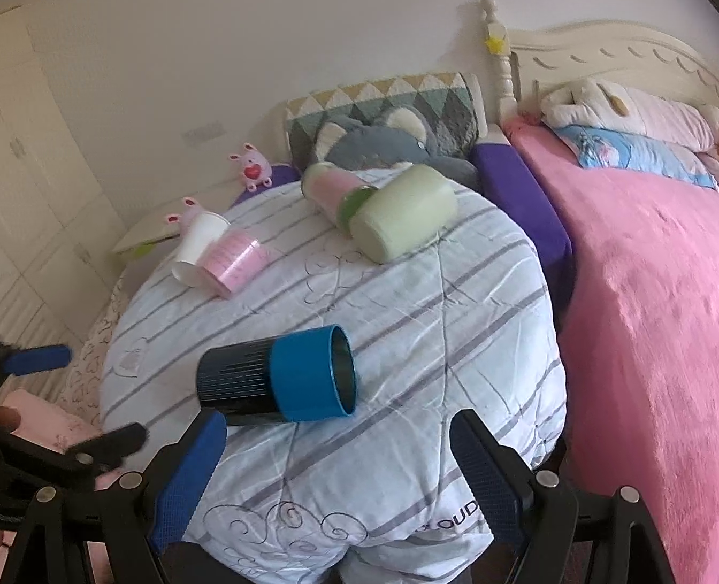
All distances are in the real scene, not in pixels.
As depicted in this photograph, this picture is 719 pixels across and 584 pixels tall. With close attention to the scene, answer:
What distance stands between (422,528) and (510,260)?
0.258m

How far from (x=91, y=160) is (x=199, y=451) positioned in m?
2.306

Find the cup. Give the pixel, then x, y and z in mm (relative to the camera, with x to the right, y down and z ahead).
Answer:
(278, 375), at (-51, 52, 201)

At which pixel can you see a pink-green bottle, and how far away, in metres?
[337,193], 0.373 metres

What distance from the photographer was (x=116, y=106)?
1.212 meters

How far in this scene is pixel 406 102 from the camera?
974mm

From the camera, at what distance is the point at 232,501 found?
19.3cm

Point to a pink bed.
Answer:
(664, 308)

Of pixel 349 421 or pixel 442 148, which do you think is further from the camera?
pixel 442 148

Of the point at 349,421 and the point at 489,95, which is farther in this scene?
the point at 489,95

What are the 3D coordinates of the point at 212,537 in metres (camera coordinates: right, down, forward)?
(-0.114, 0.192, 0.188)

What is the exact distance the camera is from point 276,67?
109.4cm

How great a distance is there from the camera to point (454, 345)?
0.252 m

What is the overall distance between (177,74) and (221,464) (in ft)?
5.383

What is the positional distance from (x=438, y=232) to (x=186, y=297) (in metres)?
0.329

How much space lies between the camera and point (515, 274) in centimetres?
29.8

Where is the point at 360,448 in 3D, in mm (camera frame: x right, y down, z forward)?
(2, 105, 205)

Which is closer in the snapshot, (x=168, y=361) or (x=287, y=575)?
(x=287, y=575)

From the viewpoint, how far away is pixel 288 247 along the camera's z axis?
42.1cm

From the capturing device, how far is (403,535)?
17.2cm
